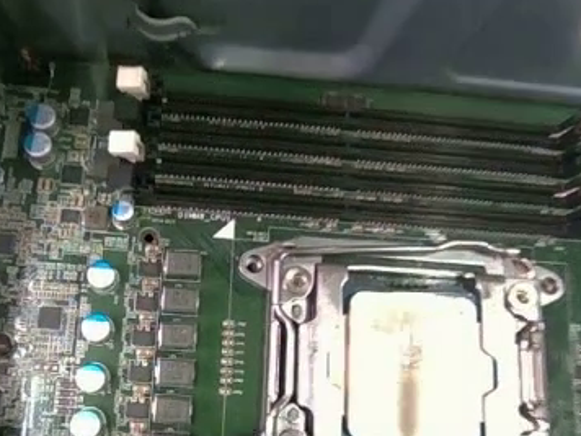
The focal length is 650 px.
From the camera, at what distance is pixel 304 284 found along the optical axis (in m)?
0.195

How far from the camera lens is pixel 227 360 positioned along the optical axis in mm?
191

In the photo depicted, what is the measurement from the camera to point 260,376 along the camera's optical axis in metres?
0.192

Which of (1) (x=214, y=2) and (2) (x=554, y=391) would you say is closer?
(1) (x=214, y=2)

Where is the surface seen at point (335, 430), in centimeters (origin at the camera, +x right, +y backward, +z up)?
(1.2, -18.5, -6.0)

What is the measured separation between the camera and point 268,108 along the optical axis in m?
0.211

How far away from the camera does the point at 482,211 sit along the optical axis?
0.707 ft

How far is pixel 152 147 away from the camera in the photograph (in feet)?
0.631

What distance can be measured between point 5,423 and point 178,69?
0.399 feet

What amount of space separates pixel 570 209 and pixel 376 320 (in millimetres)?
77

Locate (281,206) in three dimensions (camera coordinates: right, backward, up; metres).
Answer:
(-0.003, -0.205, 0.004)

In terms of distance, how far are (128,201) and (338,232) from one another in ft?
0.219

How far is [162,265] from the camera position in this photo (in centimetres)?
19.4

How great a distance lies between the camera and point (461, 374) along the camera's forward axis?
0.195 metres

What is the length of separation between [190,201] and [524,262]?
0.107 metres

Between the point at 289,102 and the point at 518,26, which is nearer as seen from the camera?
the point at 518,26

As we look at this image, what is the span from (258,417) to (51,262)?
7.7cm

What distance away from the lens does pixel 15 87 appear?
0.657ft

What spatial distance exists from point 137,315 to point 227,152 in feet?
0.192

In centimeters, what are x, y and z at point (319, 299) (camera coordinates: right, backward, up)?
(0.8, -19.5, -2.4)
